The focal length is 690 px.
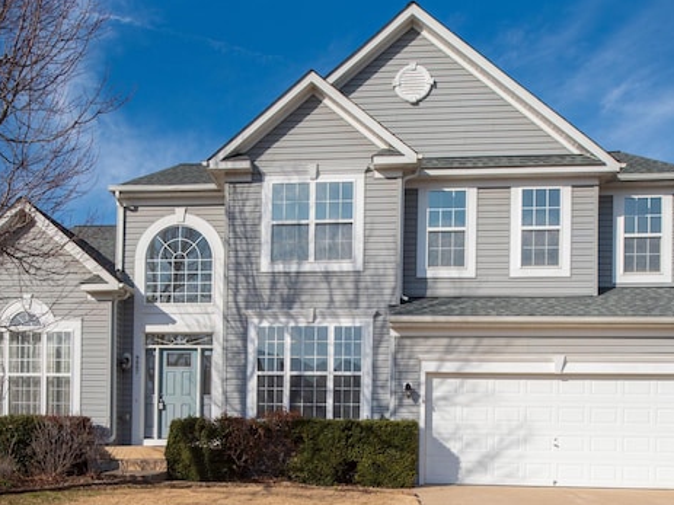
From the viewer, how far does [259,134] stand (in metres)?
13.6

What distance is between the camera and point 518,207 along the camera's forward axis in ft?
46.3

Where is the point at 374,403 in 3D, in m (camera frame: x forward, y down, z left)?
(13.12, 2.88, -0.71)

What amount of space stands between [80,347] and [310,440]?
5.74 meters

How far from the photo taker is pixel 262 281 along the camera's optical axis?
13535mm

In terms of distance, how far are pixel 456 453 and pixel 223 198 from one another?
7.21 m

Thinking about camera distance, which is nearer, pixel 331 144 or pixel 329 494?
pixel 329 494

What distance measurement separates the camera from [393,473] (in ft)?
39.5

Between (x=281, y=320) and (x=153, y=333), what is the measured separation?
346cm

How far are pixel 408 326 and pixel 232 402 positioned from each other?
12.3ft

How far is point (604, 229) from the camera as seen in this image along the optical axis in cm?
1472

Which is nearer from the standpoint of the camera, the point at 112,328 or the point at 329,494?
the point at 329,494

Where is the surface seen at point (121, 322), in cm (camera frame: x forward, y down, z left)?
(1497, 156, 480)

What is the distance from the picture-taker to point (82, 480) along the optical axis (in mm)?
11893

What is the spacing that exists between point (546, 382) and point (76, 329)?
31.8 ft

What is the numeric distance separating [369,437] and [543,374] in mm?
3561

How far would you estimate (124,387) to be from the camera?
49.0 feet

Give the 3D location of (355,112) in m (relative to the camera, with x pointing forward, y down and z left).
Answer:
(13.51, -2.74, -0.36)

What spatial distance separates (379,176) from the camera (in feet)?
44.2

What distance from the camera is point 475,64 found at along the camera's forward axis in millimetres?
15129
